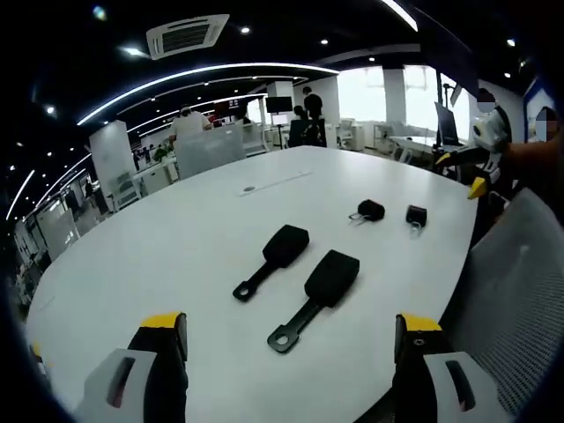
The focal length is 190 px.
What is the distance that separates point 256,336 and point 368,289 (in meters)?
0.155

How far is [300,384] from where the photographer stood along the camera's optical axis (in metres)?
0.133

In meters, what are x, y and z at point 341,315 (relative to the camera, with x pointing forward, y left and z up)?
(0.198, -0.062, -0.107)

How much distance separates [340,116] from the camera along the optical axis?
14.874ft

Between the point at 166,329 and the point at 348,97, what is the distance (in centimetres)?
554.4

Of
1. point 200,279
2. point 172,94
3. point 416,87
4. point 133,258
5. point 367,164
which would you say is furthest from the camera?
point 172,94

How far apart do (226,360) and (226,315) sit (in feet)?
0.207

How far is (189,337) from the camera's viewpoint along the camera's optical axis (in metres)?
0.180

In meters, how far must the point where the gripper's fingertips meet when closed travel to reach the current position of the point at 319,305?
0.107

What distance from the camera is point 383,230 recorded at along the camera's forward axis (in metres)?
0.324

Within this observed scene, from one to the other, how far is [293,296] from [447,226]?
1.180 feet

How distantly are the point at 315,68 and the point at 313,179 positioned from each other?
5038mm

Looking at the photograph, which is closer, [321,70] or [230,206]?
[230,206]

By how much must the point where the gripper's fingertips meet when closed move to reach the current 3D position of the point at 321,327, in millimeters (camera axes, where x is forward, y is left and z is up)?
(73, -32, -59)

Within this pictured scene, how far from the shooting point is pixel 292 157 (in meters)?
0.861

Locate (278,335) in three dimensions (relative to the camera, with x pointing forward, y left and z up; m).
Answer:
(0.181, 0.013, -0.122)

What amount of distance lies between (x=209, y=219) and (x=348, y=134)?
445.6 centimetres

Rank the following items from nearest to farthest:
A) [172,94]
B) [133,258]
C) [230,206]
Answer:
[133,258] → [230,206] → [172,94]

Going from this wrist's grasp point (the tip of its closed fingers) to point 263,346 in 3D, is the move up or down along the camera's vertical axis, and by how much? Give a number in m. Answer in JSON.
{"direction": "down", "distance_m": 0.076}

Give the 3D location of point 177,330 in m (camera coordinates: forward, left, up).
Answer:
(0.072, 0.058, -0.055)

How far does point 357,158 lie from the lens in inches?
30.53

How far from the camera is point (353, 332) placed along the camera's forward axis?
17.6cm

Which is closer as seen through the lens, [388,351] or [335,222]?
[388,351]

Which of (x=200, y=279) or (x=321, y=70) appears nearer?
(x=200, y=279)

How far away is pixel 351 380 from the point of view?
129 millimetres

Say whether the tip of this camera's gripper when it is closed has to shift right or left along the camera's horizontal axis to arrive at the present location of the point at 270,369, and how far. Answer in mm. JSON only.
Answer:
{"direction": "left", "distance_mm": 24}

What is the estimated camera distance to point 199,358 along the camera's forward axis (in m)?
0.157
